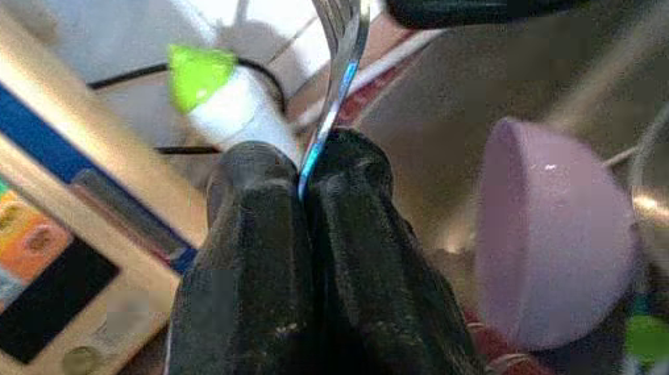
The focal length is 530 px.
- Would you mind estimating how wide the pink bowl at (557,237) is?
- 102mm.
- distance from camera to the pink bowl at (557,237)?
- 265mm.
